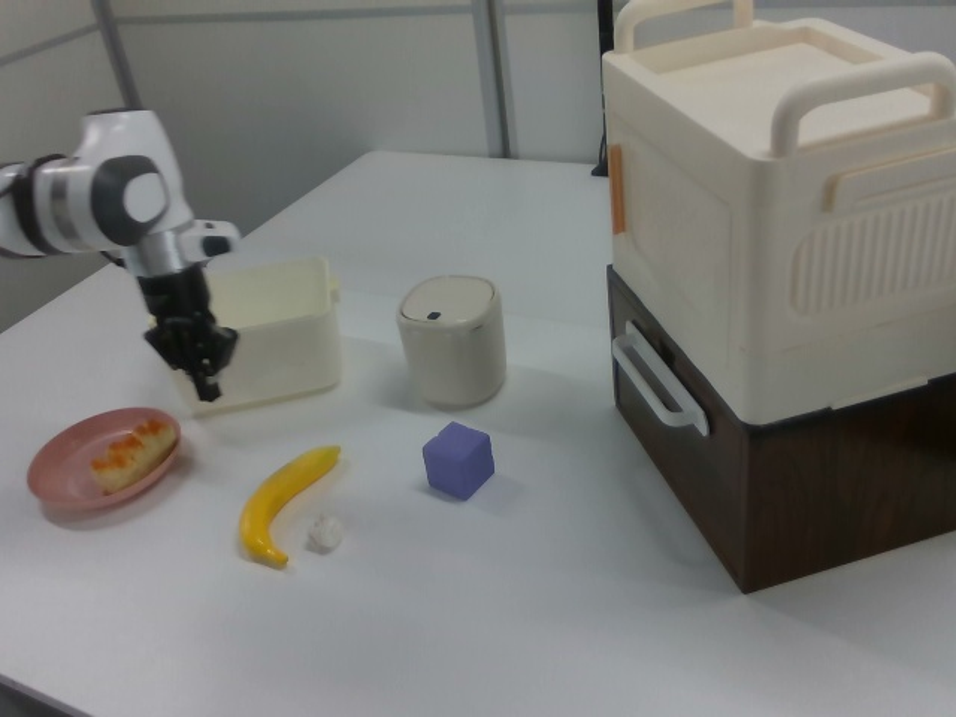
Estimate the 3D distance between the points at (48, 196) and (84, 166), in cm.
4.6
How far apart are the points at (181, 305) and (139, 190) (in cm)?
16.4
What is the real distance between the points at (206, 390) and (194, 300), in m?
0.12
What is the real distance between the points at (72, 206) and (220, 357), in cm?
25.6
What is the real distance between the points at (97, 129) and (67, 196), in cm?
9.4
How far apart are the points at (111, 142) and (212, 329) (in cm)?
24.3
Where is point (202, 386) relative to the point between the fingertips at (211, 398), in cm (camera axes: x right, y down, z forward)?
-0.9, -1.5, -0.8
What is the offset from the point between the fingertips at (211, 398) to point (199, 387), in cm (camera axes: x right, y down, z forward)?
-1.1, -1.4, -1.3
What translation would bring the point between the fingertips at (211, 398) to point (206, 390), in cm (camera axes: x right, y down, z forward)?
0.0, -1.0, -2.0
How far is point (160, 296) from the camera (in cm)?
103.8
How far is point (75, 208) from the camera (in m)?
0.89
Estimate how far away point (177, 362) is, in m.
1.12
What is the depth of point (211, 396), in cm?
112.4
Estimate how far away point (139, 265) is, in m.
1.02
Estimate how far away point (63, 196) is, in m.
0.89
